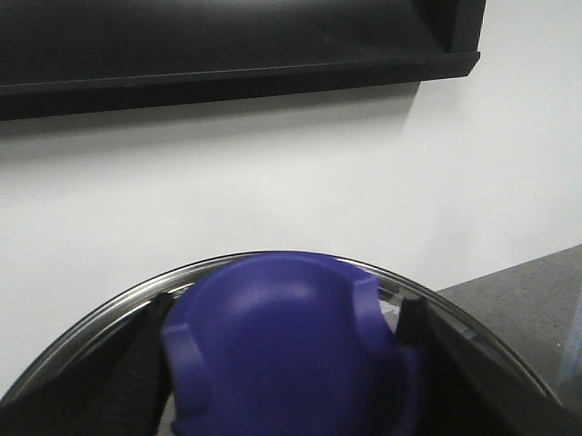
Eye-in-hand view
Input: Can you tell how far the spot at <48, 100> is from the camera?
Output: About 11.3 in
Input: Less than 9.6 in between the lens and the spot at <172, 254>?
Output: No
Input: Would you say the spot at <447, 91> or the spot at <41, 29> is farther from the camera?
Output: The spot at <447, 91>
Input: depth of the spot at <157, 314>
Output: About 3.8 in
Input: Could you figure out which of the spot at <556, 174> and the spot at <417, 132> is farther away?
Output: The spot at <556, 174>
